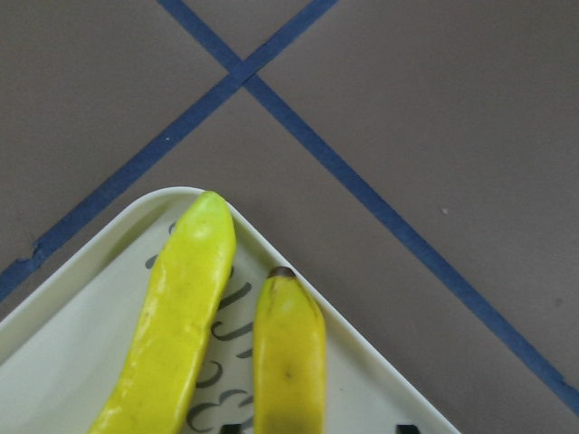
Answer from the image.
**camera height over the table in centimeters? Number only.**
20.9

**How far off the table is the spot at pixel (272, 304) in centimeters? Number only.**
2.8

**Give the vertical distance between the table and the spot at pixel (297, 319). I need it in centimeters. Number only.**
3.1

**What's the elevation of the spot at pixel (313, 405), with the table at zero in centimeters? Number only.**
3.3

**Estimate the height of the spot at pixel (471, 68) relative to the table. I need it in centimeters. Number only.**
0.0

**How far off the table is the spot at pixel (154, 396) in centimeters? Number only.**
3.2

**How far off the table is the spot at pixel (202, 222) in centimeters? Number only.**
2.8

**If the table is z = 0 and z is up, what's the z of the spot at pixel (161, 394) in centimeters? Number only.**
3.2

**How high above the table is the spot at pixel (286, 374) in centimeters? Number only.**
3.3

